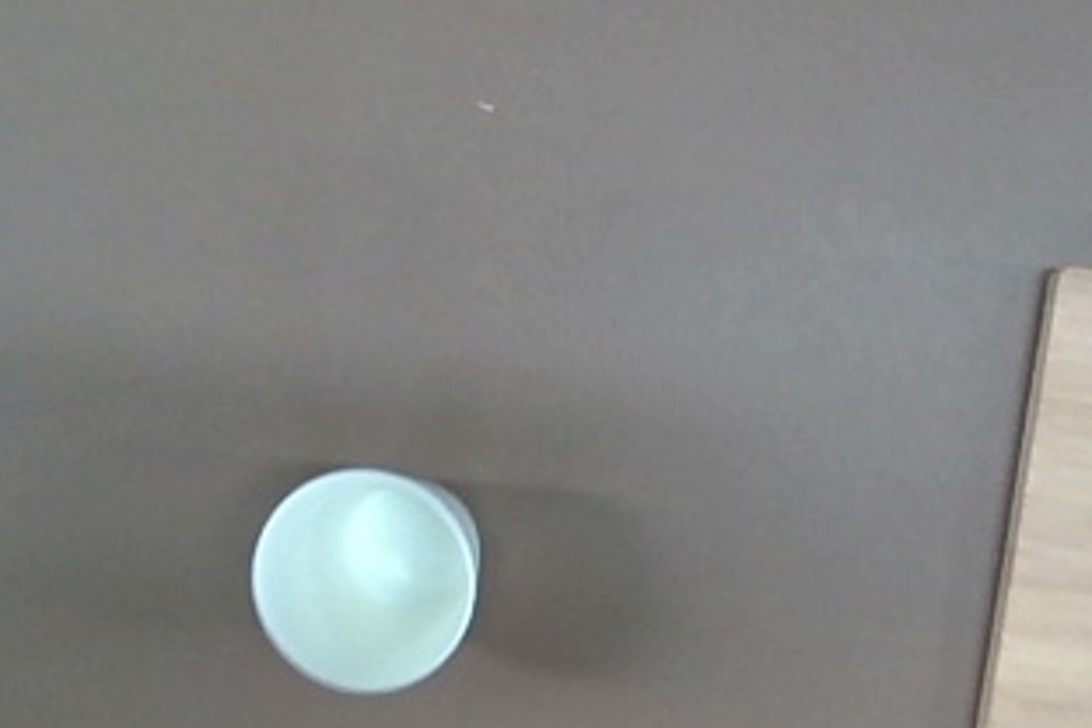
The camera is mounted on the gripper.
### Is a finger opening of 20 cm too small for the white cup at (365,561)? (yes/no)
No

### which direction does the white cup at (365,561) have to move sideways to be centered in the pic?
Right

